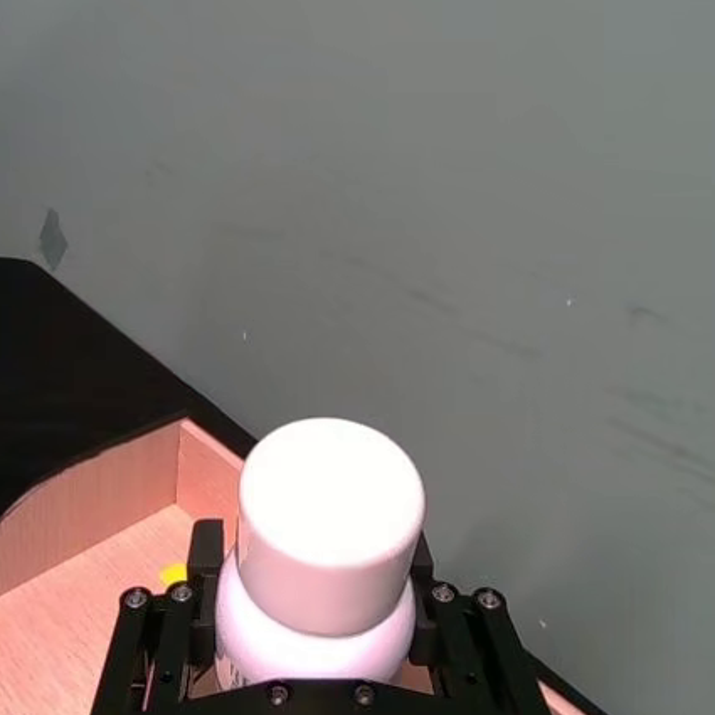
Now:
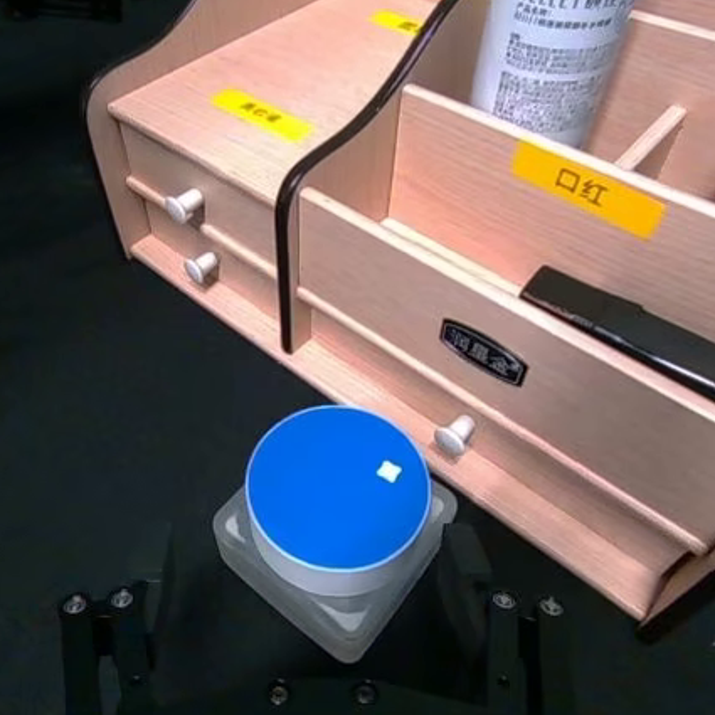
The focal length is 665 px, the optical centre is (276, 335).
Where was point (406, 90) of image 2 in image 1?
out of view
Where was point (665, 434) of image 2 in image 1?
out of view
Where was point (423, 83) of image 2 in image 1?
out of view
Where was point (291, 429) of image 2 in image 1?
out of view
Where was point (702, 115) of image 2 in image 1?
out of view
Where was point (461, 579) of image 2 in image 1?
on the gripper
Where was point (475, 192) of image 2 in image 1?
out of view
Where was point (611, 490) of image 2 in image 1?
out of view
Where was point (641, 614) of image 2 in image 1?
out of view
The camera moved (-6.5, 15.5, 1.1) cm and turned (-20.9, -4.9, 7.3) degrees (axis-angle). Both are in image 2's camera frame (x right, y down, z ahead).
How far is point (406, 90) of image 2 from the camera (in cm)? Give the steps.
Match in image 1: out of view, so can't triangulate
Depth ≈ 24.0 cm
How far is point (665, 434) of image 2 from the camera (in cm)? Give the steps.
Match in image 1: out of view, so can't triangulate
Depth ≈ 17.4 cm
